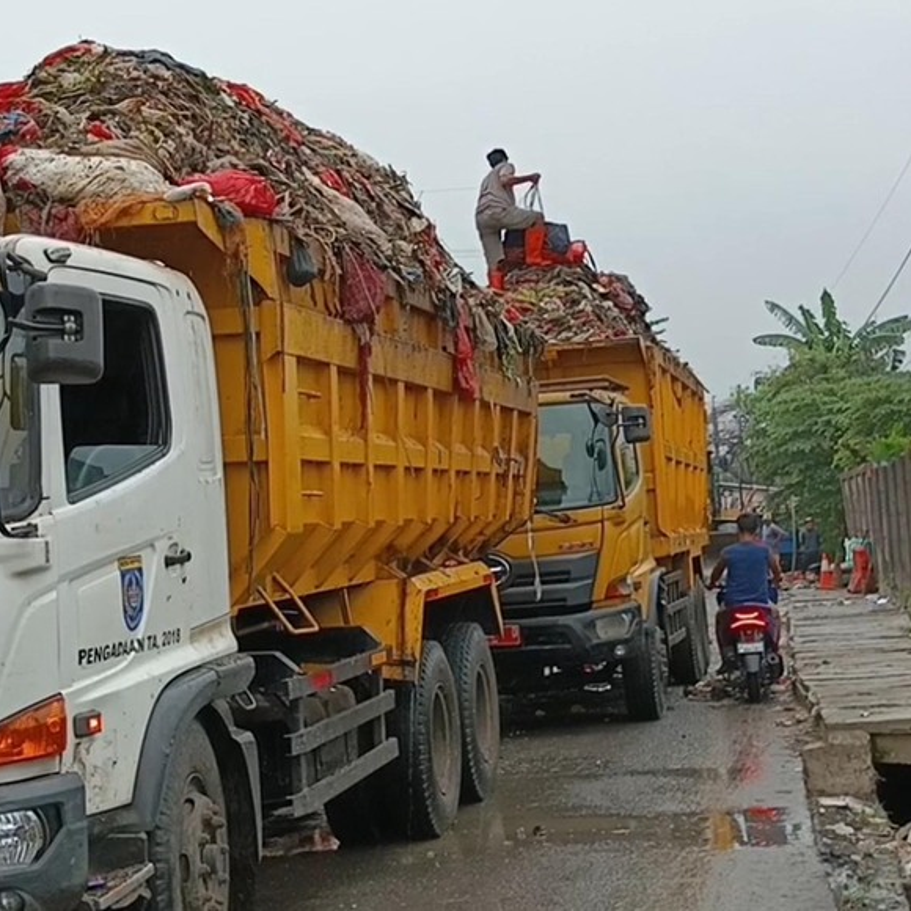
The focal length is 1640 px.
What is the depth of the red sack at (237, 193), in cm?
607.8
